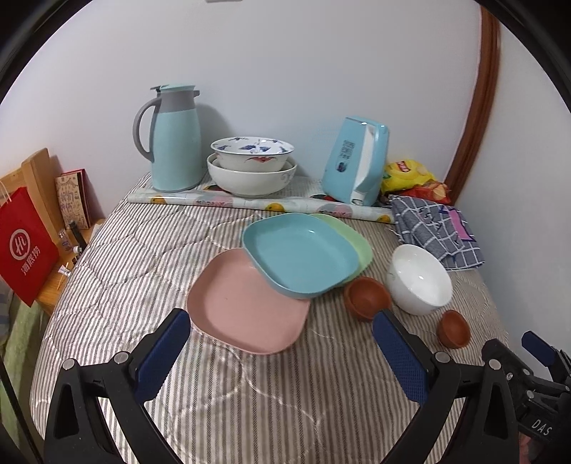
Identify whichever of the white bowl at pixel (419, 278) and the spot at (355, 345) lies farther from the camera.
The white bowl at pixel (419, 278).
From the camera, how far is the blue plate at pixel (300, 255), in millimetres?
Approximately 311 mm.
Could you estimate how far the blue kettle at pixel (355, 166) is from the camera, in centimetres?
Approximately 42.9 cm.
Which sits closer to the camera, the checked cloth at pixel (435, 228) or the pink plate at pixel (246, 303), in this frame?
The pink plate.
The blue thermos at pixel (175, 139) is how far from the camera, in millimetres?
Approximately 372 mm.
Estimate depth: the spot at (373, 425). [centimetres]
Approximately 17.4 cm.
